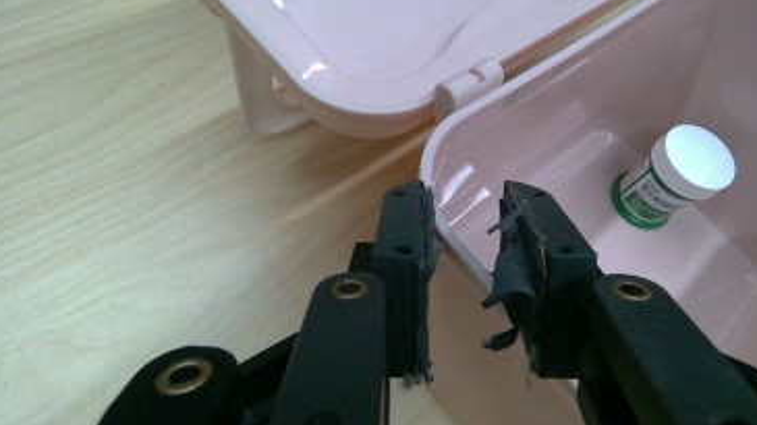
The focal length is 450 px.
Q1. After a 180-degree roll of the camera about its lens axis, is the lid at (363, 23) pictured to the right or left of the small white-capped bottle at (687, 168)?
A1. Right

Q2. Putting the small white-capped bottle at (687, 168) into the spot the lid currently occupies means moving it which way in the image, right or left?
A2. Left

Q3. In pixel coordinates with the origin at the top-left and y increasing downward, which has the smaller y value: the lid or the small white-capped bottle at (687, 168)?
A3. The lid

